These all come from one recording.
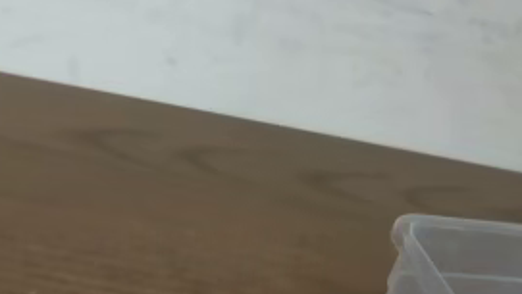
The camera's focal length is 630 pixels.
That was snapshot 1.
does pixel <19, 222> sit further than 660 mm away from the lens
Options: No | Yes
No
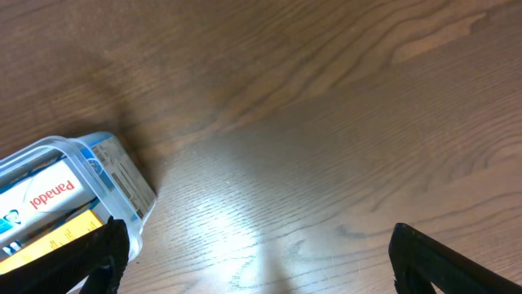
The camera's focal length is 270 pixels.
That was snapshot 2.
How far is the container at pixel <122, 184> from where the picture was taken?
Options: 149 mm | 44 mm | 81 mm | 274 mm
274 mm
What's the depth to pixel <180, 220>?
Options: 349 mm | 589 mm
349 mm
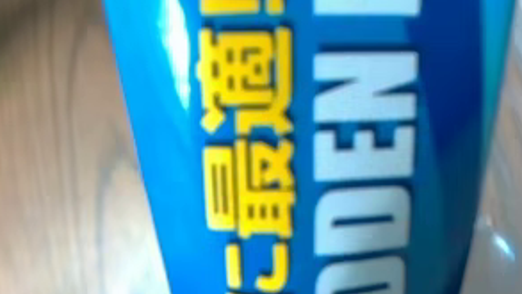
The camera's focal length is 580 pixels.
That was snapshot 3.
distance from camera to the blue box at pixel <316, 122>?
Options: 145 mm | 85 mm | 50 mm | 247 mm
50 mm
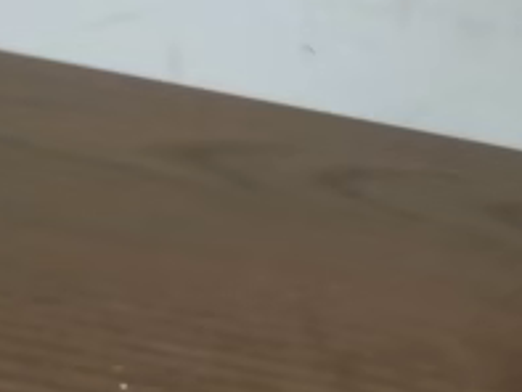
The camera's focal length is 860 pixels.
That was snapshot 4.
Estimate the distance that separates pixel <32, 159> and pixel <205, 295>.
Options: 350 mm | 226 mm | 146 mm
146 mm
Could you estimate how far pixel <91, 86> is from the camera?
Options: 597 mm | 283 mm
597 mm
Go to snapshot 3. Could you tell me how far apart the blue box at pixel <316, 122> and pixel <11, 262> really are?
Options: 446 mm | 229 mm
446 mm
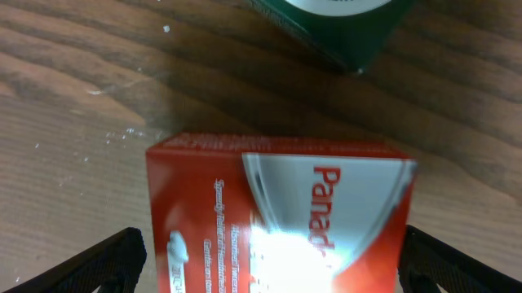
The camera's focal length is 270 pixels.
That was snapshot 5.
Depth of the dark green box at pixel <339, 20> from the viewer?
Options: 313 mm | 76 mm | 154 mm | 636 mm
76 mm
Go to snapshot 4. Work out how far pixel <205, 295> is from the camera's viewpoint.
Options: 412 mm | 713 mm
412 mm
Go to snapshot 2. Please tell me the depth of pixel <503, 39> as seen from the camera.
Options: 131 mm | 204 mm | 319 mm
319 mm
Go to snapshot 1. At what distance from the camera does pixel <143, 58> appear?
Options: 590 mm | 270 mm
590 mm
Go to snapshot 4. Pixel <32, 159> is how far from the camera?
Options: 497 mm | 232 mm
497 mm
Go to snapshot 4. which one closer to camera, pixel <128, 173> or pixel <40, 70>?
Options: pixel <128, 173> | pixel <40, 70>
pixel <128, 173>
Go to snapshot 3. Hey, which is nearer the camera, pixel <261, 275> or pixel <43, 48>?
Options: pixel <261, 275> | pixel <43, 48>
pixel <261, 275>
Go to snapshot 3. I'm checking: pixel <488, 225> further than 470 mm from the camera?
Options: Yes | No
No
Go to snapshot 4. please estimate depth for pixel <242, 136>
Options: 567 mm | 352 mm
567 mm
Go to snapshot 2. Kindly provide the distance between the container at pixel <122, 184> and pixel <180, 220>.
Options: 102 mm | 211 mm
102 mm
